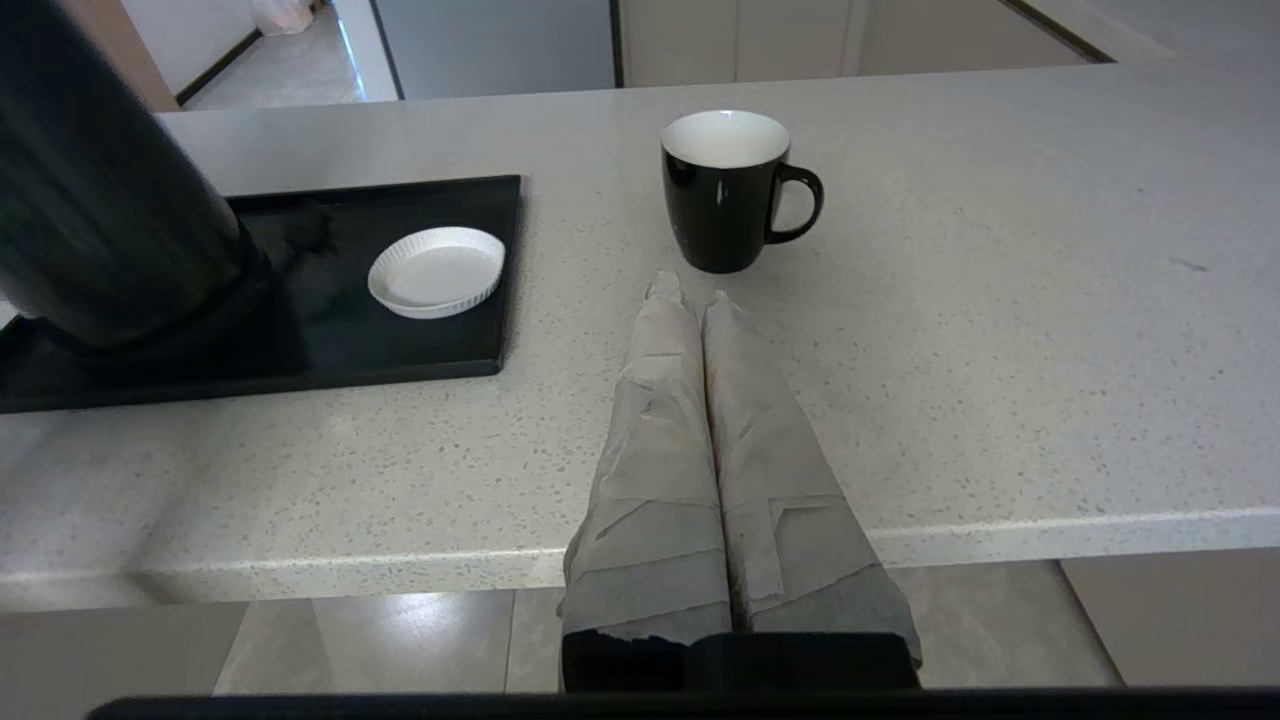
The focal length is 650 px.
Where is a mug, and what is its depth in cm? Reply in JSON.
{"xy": [726, 171], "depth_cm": 41.1}
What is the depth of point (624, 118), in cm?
66.5
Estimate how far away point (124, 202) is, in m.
0.385
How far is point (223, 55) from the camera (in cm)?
328.7
